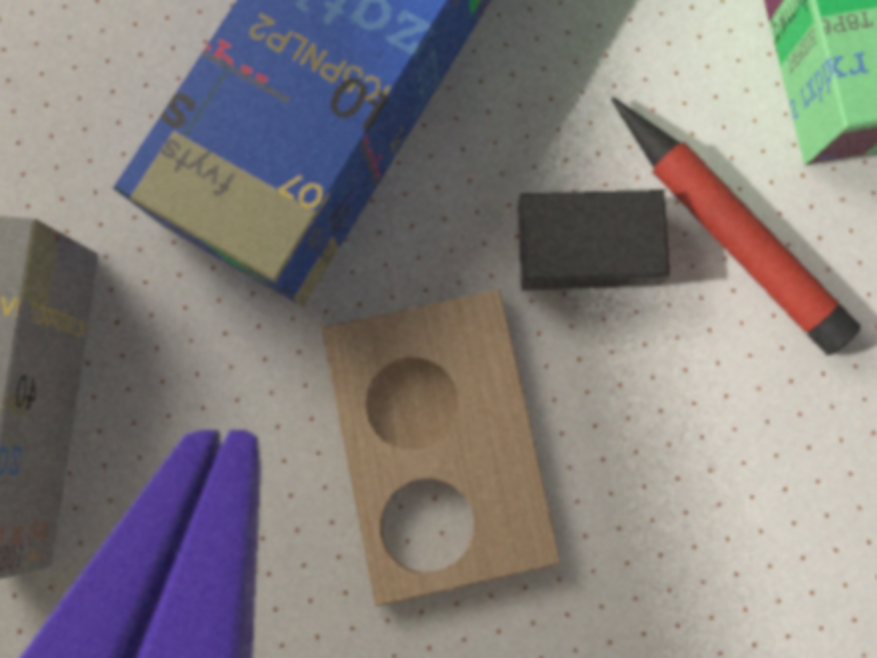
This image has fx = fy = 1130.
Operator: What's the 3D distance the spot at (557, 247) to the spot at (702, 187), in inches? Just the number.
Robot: 2
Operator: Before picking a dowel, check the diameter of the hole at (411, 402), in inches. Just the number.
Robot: 1
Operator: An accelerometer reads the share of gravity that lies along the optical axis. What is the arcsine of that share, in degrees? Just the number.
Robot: 83
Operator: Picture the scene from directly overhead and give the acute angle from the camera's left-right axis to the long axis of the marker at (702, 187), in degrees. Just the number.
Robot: 48
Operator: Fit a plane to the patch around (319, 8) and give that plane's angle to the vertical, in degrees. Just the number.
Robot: 90
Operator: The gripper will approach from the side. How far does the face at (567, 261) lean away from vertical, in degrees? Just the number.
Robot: 90
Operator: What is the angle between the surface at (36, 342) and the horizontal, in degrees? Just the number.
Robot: 90
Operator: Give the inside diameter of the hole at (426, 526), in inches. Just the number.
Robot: 1
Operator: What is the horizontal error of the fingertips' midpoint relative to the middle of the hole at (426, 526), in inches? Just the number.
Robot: 1
